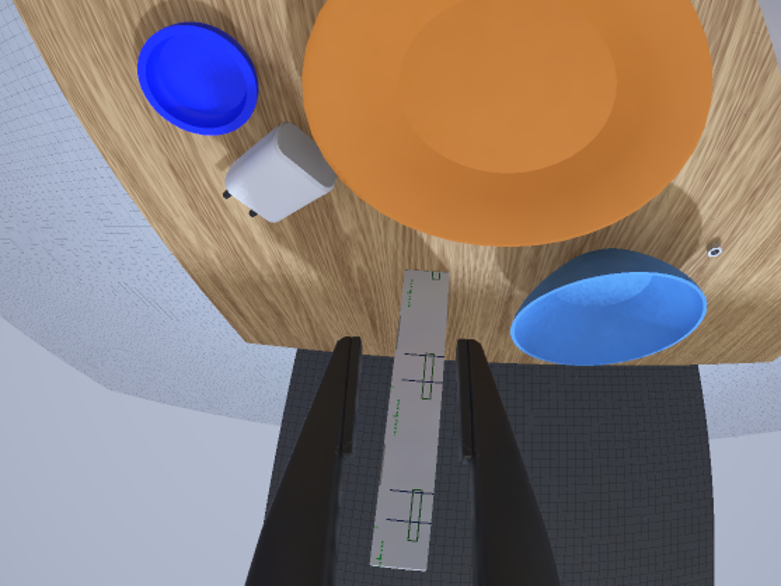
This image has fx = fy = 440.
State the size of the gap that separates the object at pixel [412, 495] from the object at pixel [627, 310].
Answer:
4.0 cm
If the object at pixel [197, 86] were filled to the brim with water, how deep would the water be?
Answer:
0.7 cm
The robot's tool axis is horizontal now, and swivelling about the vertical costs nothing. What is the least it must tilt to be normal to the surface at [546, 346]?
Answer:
30 deg
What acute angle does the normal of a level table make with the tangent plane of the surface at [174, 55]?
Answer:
90 deg
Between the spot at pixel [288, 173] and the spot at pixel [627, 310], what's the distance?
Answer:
24.6 cm
